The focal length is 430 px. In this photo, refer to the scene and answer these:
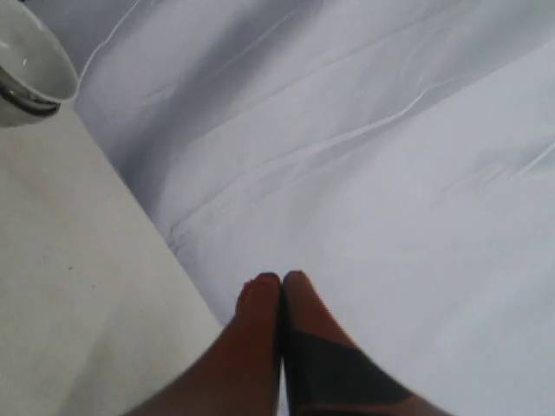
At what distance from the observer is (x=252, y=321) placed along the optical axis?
88 mm

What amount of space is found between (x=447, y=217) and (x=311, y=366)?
30.24 inches

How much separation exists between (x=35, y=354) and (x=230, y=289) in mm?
467

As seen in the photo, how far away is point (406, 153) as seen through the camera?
73.1cm

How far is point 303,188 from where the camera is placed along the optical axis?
0.750m

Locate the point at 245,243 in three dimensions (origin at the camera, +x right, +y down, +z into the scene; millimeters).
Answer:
(-55, 101, 786)

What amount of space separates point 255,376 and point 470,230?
80.6 cm

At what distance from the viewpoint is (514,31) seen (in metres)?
0.666

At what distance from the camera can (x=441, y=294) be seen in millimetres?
835

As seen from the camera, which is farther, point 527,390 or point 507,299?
point 527,390

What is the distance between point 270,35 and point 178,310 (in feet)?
1.480

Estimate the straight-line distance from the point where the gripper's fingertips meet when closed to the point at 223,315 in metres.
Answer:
0.763

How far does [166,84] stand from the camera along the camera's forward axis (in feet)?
2.282

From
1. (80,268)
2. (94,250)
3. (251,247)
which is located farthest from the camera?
(251,247)

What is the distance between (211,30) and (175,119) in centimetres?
15.2

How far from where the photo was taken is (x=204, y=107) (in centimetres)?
70.2

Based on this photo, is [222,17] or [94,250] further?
[222,17]

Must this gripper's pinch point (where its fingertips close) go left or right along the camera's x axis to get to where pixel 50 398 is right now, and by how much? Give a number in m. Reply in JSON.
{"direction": "left", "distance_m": 0.193}

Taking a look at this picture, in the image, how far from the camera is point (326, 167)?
2.420 feet

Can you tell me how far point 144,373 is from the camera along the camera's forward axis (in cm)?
50.7

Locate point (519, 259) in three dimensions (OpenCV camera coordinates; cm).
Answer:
(45.8, 13.4, 81.1)

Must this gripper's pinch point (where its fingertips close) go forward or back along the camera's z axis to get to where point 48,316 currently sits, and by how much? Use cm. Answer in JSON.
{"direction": "forward", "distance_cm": 28.7}

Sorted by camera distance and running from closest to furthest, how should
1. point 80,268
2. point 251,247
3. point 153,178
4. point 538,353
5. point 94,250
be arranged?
point 80,268
point 94,250
point 153,178
point 251,247
point 538,353

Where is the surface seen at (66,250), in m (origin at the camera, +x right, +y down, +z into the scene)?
(-0.231, 0.068, 0.475)

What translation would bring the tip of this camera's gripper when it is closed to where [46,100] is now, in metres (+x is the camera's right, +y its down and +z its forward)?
(-0.220, -0.116, 0.291)

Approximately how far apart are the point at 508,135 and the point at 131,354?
666mm

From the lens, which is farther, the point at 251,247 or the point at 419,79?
the point at 251,247
